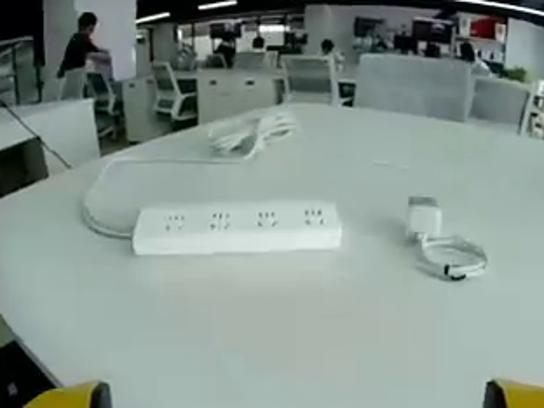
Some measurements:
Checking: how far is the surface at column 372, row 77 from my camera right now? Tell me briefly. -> Approximately 139.5 cm.
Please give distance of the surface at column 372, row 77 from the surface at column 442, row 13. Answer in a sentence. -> That's roughly 426.8 cm.
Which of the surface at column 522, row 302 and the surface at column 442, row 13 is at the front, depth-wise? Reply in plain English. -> The surface at column 522, row 302, by the look of it.
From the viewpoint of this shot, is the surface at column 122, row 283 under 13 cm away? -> no
